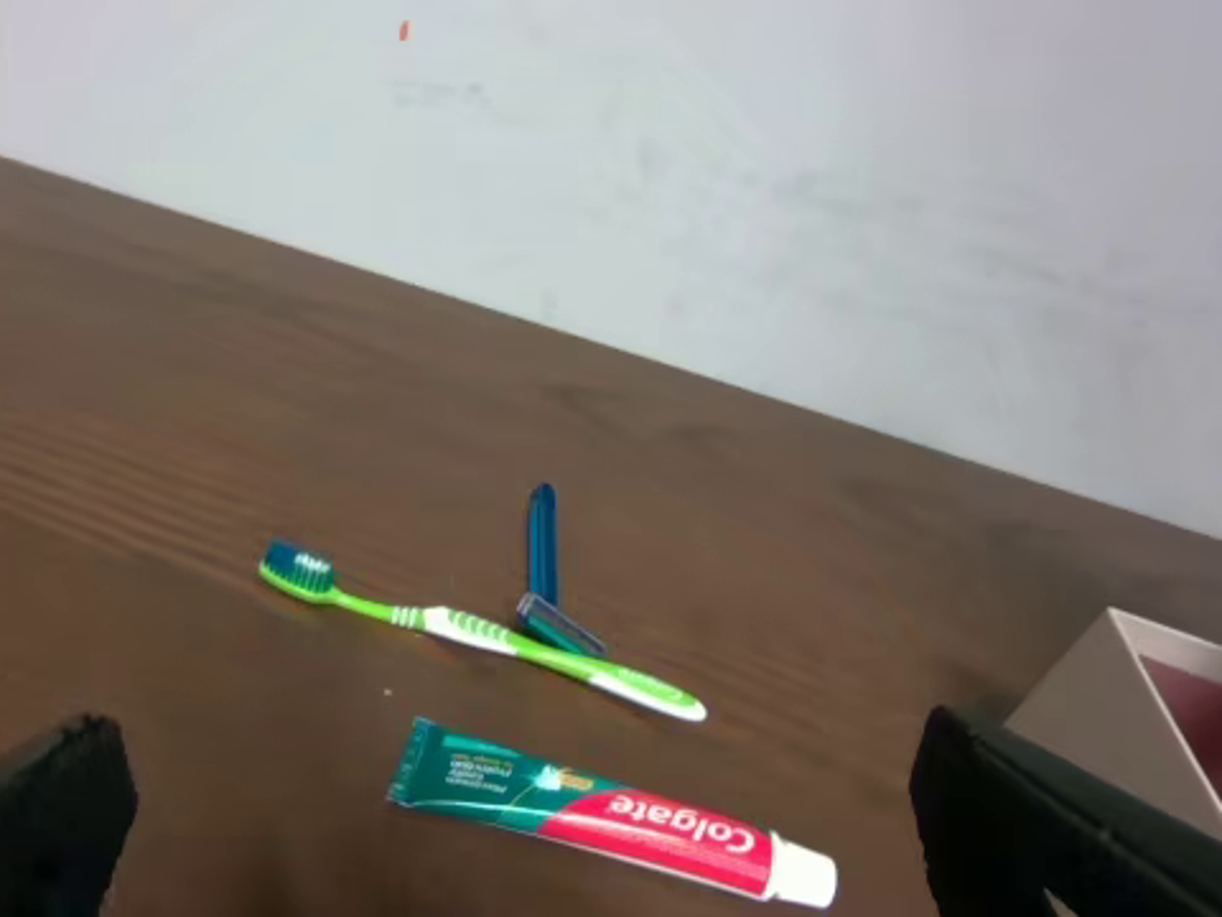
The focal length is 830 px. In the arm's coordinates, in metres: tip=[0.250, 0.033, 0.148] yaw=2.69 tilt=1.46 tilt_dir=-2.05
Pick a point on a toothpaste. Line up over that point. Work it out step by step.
Toothpaste: pixel (464, 778)
Where the gripper would land: below the picture
Offset right in the picture ≈ 0.029 m
Offset up in the picture ≈ 0.108 m
Picture right, in the arm's axes = (cos(yaw), sin(yaw)) = (cos(2.69), sin(2.69)) = (-0.900, 0.436)
Picture up, in the arm's axes = (-sin(yaw), cos(yaw)) = (-0.436, -0.900)
Move = offset right * picture right + offset up * picture up = 0.029 * (-0.900, 0.436) + 0.108 * (-0.436, -0.900) = (-0.073, -0.085) m
New position = tip + move = (0.250, 0.033) + (-0.073, -0.085) = (0.177, -0.052) m
Length of the move = sqrt((-0.073)^2 + (-0.085)^2) = 0.112 m
Already lined up (within 0.02 m)? 0.112 >= 0.02, so no
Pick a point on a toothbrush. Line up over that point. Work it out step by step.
Toothbrush: pixel (296, 571)
Where the gripper would land: below the picture
Offset right in the picture ≈ -0.043 m
Offset up in the picture ≈ 0.190 m
Picture right, in the arm's axes = (cos(yaw), sin(yaw)) = (cos(2.69), sin(2.69)) = (-0.900, 0.436)
Picture up, in the arm's axes = (-sin(yaw), cos(yaw)) = (-0.436, -0.900)
Move = offset right * picture right + offset up * picture up = -0.043 * (-0.900, 0.436) + 0.190 * (-0.436, -0.900) = (-0.044, -0.190) m
New position = tip + move = (0.250, 0.033) + (-0.044, -0.190) = (0.206, -0.157) m
Length of the move = sqrt((-0.044)^2 + (-0.190)^2) = 0.195 m
Already lined up (within 0.02 m)? 0.195 >= 0.02, so no
